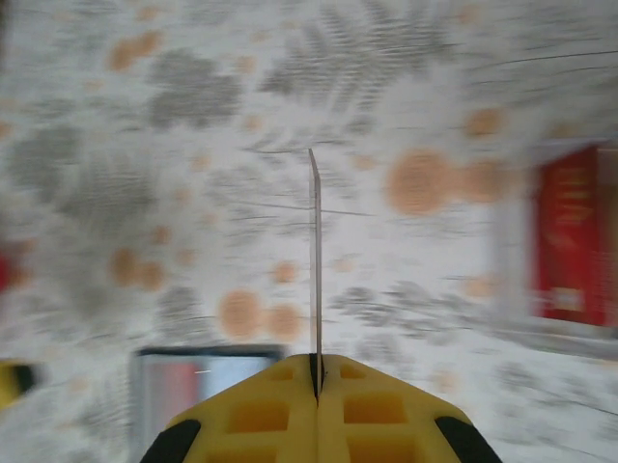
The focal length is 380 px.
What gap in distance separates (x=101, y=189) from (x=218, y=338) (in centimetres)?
21.9

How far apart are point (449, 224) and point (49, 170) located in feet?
1.51

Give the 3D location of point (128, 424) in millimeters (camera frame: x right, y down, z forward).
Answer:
(-168, 178, 342)

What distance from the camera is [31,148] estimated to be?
1.553 feet

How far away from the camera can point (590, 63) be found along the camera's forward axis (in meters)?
0.22

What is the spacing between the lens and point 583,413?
0.665 ft

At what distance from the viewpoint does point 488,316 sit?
0.23m

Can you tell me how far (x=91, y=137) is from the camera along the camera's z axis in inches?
16.61

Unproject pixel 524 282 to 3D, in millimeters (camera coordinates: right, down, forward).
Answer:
(126, 30, 222)

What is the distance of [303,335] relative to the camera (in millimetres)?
280

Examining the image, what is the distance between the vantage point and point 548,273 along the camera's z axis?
198 mm

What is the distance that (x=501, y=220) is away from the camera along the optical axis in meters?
0.23

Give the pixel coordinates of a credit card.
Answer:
(314,251)

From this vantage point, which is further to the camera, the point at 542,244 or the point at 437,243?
the point at 437,243

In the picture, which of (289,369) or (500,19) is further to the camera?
(500,19)

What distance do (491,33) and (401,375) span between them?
0.24m

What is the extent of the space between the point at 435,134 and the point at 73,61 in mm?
449

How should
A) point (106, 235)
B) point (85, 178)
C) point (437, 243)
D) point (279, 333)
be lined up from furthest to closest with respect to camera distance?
point (85, 178) > point (106, 235) > point (279, 333) > point (437, 243)
